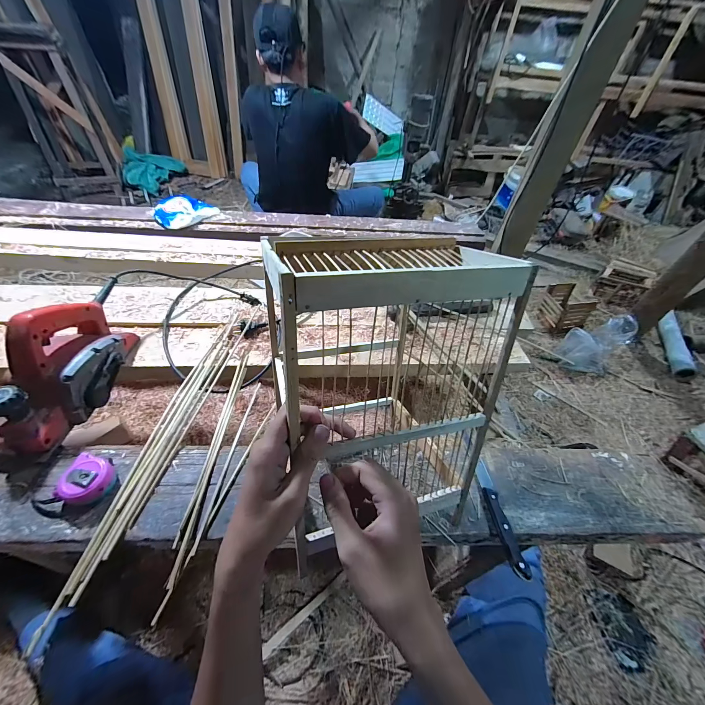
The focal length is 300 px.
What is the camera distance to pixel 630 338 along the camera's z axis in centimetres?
139.0

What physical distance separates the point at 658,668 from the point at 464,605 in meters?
0.592

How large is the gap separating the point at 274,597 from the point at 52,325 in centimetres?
76.6

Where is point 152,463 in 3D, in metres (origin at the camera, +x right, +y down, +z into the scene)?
(-0.294, 0.164, 0.441)

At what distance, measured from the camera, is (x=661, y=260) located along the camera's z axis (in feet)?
6.602

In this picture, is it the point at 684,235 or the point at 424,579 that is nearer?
the point at 424,579

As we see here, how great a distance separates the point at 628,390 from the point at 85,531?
1.940 metres

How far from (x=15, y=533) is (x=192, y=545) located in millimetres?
218

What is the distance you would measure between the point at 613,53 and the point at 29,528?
1.612 m

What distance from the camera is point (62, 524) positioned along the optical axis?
382 mm

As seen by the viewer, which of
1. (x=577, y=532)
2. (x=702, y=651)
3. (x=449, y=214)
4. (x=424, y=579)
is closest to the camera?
(x=424, y=579)

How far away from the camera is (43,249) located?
808 mm

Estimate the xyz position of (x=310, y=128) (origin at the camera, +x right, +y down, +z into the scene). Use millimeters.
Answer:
(-181, -956, 1281)

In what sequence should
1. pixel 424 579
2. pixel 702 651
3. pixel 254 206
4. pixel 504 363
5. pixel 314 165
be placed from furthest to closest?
pixel 254 206 → pixel 314 165 → pixel 702 651 → pixel 504 363 → pixel 424 579

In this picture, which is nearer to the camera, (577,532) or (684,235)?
(577,532)

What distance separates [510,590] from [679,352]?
1.741 meters

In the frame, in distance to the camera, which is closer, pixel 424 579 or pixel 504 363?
pixel 424 579

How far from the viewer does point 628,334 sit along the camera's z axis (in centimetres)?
137.7

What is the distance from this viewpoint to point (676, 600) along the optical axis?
2.799ft

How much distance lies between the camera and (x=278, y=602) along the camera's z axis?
747mm

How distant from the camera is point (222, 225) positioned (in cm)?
95.7

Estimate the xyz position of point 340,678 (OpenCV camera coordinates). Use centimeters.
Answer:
(-2.6, 73.0, 67.2)

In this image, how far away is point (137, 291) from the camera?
707 millimetres
